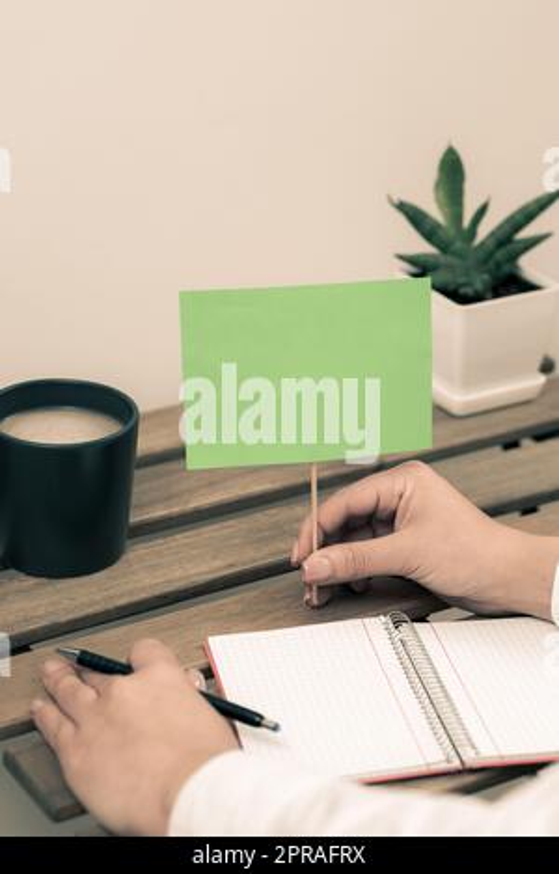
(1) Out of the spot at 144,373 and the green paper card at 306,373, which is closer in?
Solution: the green paper card at 306,373
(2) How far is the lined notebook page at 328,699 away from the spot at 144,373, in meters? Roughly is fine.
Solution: 0.4 meters
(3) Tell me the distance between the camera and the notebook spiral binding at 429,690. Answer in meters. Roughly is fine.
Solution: 1.3 meters
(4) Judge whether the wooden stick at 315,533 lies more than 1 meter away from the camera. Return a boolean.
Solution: true
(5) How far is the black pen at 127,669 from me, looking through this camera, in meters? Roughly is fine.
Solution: 1.3 meters
